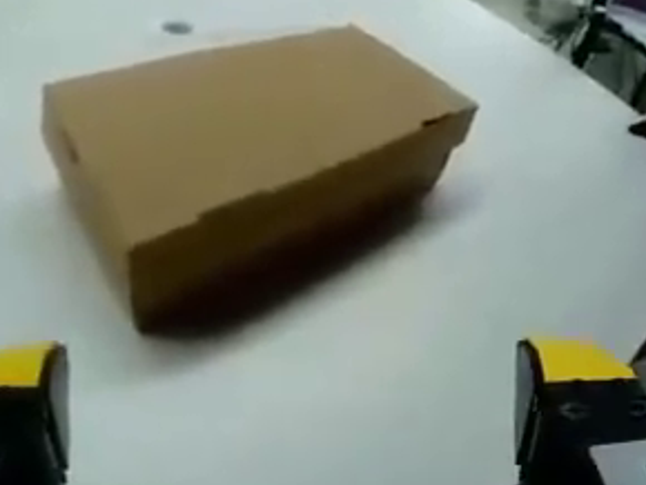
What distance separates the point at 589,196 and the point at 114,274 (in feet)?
1.601

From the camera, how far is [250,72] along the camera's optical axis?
1.063 ft

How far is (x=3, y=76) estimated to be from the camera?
0.400 metres

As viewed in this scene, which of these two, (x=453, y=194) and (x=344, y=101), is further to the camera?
(x=453, y=194)

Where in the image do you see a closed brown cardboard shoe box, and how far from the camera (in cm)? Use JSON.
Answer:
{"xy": [250, 159], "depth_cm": 26.2}

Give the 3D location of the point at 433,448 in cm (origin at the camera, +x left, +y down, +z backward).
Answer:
(-6.7, 12.9, -26.4)

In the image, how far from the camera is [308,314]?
0.314 m

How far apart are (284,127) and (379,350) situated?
158 mm

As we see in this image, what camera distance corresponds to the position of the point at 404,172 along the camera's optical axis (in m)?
0.353

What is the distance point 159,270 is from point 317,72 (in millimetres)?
202

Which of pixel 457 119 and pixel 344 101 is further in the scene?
pixel 457 119

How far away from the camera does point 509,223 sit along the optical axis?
42.2 cm

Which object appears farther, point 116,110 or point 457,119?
point 457,119

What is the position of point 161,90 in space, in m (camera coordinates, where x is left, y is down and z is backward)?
(0.107, -0.098, -0.287)

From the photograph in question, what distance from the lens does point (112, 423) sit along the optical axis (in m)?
0.232

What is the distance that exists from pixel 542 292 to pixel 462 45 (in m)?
0.501

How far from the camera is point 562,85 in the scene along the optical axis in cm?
69.8

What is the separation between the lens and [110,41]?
0.488 m
